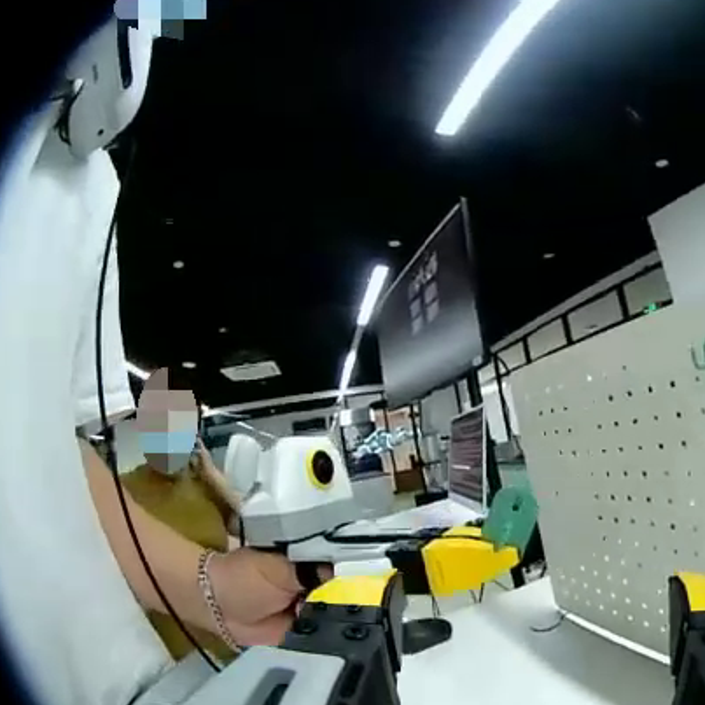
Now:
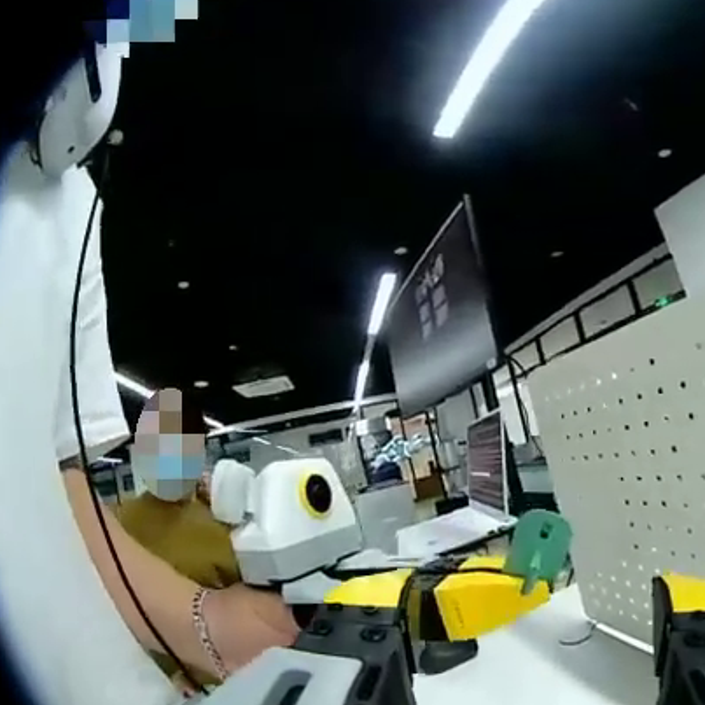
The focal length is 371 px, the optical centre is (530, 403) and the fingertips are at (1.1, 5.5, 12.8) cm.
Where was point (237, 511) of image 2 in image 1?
[247, 480]
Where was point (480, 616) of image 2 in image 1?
[458, 575]
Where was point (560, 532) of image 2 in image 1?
[528, 505]
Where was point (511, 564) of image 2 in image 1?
[487, 531]
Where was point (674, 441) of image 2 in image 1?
[642, 442]
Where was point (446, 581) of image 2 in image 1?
[432, 543]
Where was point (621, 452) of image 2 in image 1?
[593, 449]
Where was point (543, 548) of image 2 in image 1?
[514, 519]
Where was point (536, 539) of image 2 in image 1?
[508, 511]
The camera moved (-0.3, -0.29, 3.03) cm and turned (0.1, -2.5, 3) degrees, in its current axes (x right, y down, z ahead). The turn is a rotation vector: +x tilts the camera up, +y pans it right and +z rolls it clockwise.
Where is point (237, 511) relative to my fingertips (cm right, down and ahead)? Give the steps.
Same point in image 1: (247, 480)
Lens distortion: too large to triangulate
Depth ≈ 15.0 cm
Right of the camera ≈ -16.2 cm
Down from the camera ≈ 5.9 cm
From the fingertips = (right, down, depth) - fingertips = (-16.2, 5.9, 15.0) - (1.1, 5.5, 12.8) = (-17.3, 0.4, 2.2) cm
Between the fingers? no
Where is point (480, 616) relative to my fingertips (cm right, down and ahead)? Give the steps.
Same point in image 1: (458, 575)
Lens distortion: too large to triangulate
Depth ≈ 13.7 cm
Right of the camera ≈ -2.1 cm
Down from the camera ≈ 9.0 cm
From the fingertips = (right, down, depth) - fingertips = (-2.1, 9.0, 13.7) - (1.1, 5.5, 12.8) = (-3.2, 3.5, 0.9) cm
Between the fingers? no
